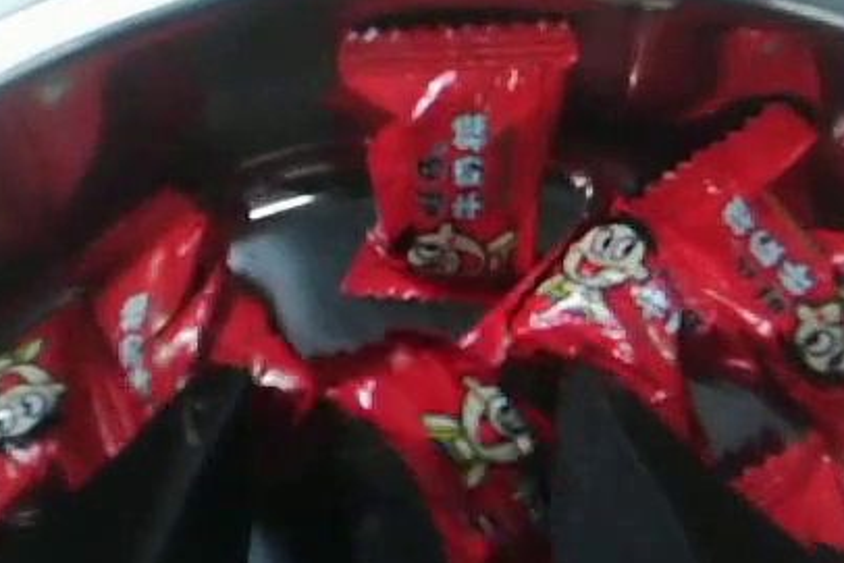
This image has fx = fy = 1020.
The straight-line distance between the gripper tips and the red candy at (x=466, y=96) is 4.1cm.
